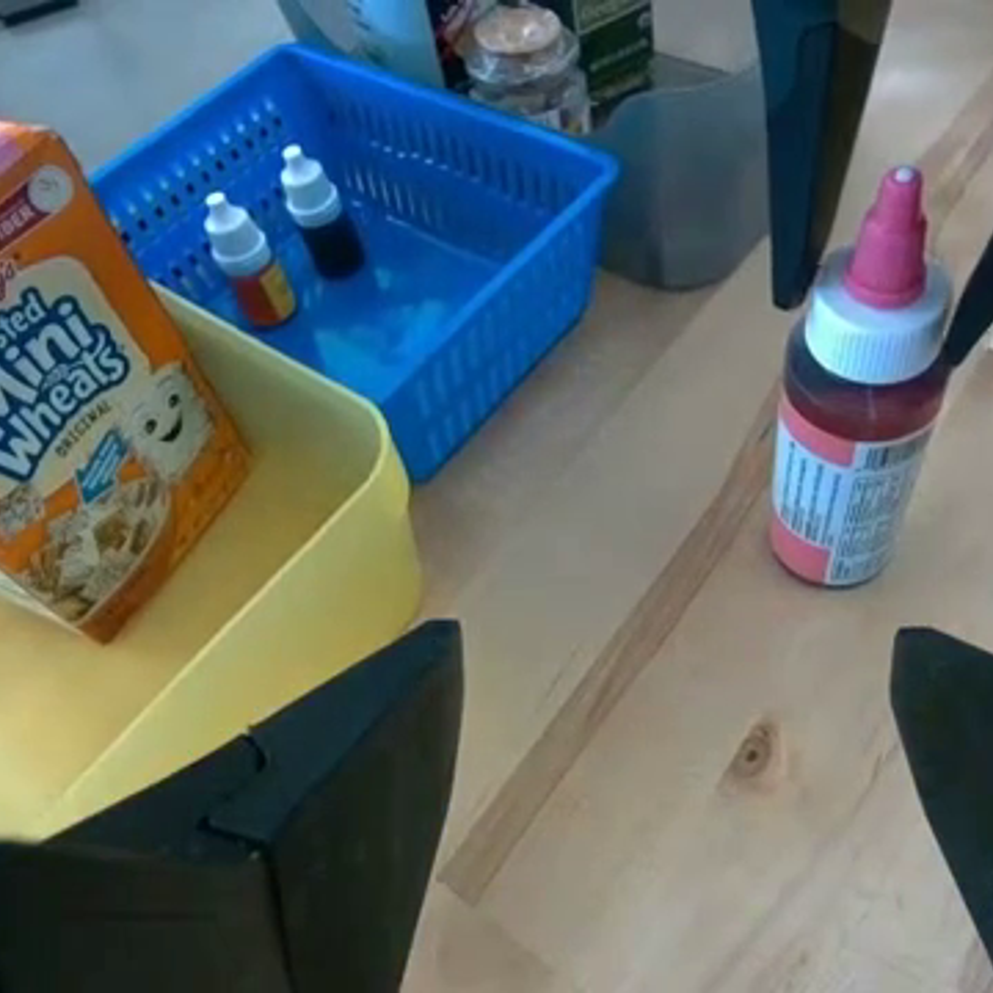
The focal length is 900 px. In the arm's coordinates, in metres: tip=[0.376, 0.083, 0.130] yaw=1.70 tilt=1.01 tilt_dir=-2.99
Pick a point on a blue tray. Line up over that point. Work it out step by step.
Blue tray: pixel (431, 246)
Spot straight below the gripper: (671, 909)
Error right in the image ~ -0.078 m
Error up in the image ~ 0.231 m
Image right, in the arm's axes = (cos(yaw), sin(yaw)) = (cos(1.70), sin(1.70)) = (-0.129, 0.992)
Image up, in the arm's axes = (-sin(yaw), cos(yaw)) = (-0.992, -0.129)
Move = error right * image right + error up * image up = -0.078 * (-0.129, 0.992) + 0.231 * (-0.992, -0.129) = (-0.219, -0.107) m
New position = tip + move = (0.376, 0.083) + (-0.219, -0.107) = (0.157, -0.024) m
Distance to move = sqrt((-0.219)**2 + (-0.107)**2) = 0.244 m
Lined up already (within 0.02 m)? 0.244 >= 0.02, so no
